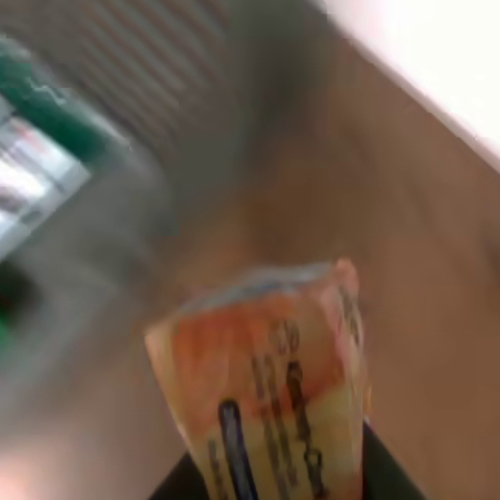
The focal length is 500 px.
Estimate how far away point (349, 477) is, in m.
0.067
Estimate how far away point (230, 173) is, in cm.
50.5
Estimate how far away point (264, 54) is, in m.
0.542
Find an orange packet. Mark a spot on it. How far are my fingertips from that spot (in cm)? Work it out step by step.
Where the fingertips would meet: at (276, 445), depth: about 9.5 cm
Orange packet: at (266, 394), depth: about 6.4 cm
Ahead = object depth - fingertip depth = 6.4 - 9.5 = -3.1 cm
Right of the fingertips: about -0.1 cm
Down from the fingertips: about -1.7 cm
Straight-line distance = sqrt(ahead^2 + right^2 + down^2) = sqrt((-3.1)^2 + (-0.1)^2 + (-1.7)^2) = 3.5 cm
